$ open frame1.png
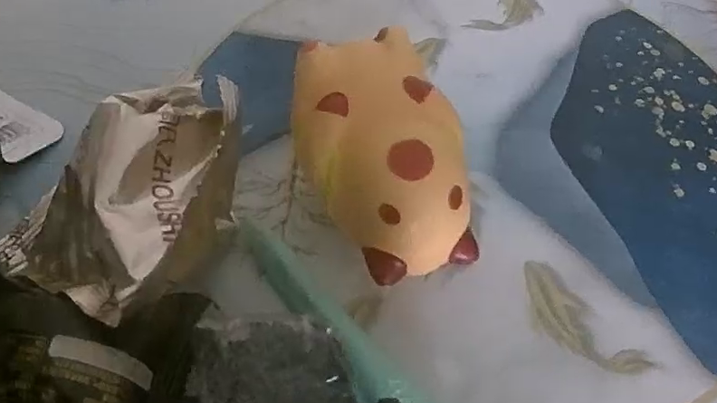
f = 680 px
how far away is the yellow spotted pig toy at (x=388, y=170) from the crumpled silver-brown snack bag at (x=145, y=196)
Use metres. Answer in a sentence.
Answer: It's about 0.064 m.
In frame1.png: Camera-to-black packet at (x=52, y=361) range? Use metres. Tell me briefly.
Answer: About 0.165 m from the camera.
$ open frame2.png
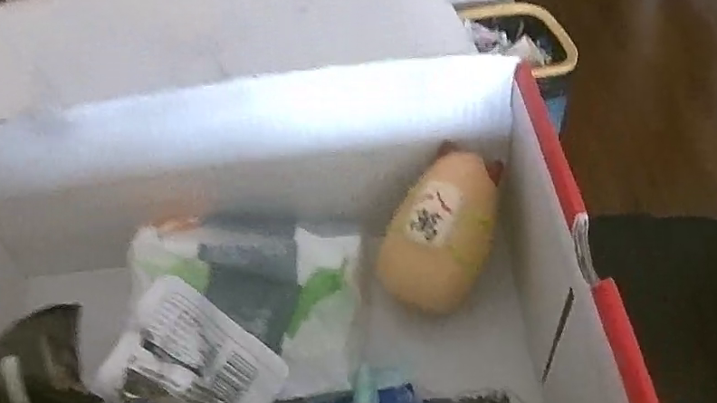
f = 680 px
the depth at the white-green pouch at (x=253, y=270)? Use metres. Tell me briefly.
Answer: About 0.295 m.
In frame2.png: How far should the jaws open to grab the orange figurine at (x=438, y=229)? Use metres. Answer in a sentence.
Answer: It's about 0.047 m across.
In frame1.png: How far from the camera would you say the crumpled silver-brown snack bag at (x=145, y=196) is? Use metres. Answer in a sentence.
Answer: It's about 0.176 m away.
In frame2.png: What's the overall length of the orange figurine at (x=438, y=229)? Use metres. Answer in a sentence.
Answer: I make the orange figurine at (x=438, y=229) about 0.077 m.
